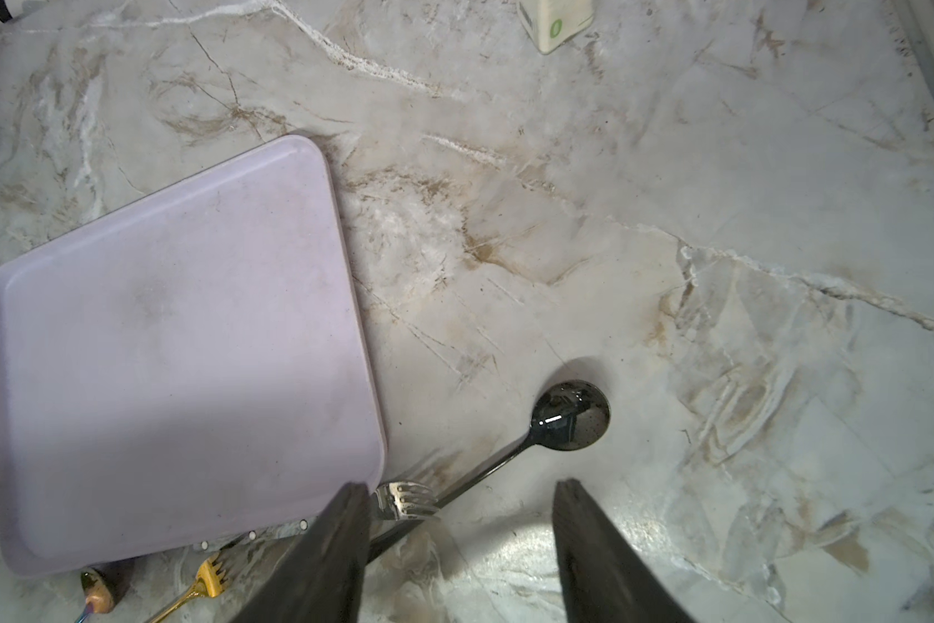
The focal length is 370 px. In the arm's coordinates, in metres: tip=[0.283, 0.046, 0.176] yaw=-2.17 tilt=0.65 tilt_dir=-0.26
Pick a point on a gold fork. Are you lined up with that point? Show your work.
Gold fork: pixel (209, 580)
Where the gripper would land if lowered vertically: (524, 403)
Gap right in the image ≈ -0.241 m
Gap up in the image ≈ -0.132 m
Image right, in the arm's axes = (cos(yaw), sin(yaw)) = (cos(-2.17), sin(-2.17)) = (-0.564, -0.826)
Image up, in the arm's axes = (-sin(yaw), cos(yaw)) = (0.826, -0.564)
Move = gap right × image right + gap up × image up = -0.241 × (-0.564, -0.826) + (-0.132) × (0.826, -0.564) = (0.027, 0.274) m
New position = tip + move = (0.283, 0.046) + (0.027, 0.274) = (0.310, 0.320) m
Distance to move = √(0.027² + 0.274²) = 0.275 m
Lined up (within 0.02 m)? 0.275 ≥ 0.02, so no
